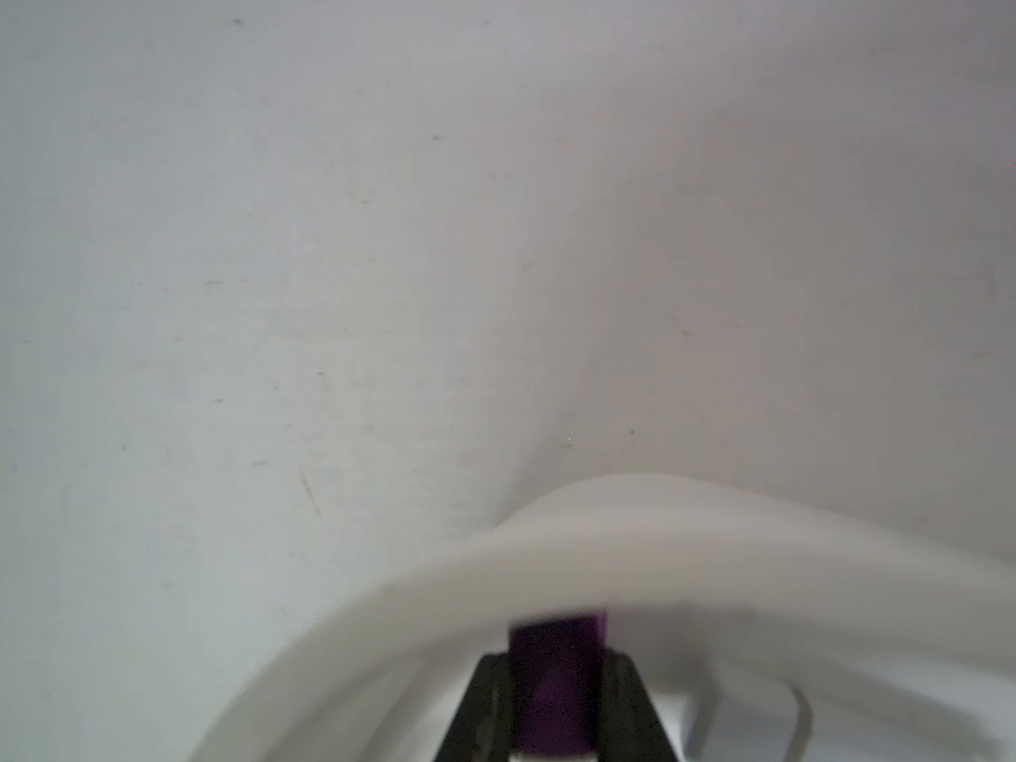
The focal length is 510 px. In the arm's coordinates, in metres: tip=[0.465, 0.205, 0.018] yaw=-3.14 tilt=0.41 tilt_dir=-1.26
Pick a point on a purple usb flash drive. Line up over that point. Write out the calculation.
Purple usb flash drive: at (556, 694)
Going straight down, the gripper lands at: (540, 683)
Gap right in the image ≈ 0.003 m
Gap up in the image ≈ 0.005 m (measured parallel to the ground, though from here the point appears below the landing spot)
Image right, in the arm's axes = (cos(yaw), sin(yaw)) = (cos(-3.14), sin(-3.14)) = (-1.000, -0.002)
Image up, in the arm's axes = (-sin(yaw), cos(yaw)) = (0.002, -1.000)
Move = gap right * image right + gap up * image up = 0.003 * (-1.000, -0.002) + 0.005 * (0.002, -1.000) = (-0.003, -0.005) m
New position = tip + move = (0.465, 0.205) + (-0.003, -0.005) = (0.462, 0.200) m
Length of the move = sqrt((-0.003)^2 + (-0.005)^2) = 0.006 m
Lined up before moving (within 0.02 m)? 0.006 < 0.02, so yes
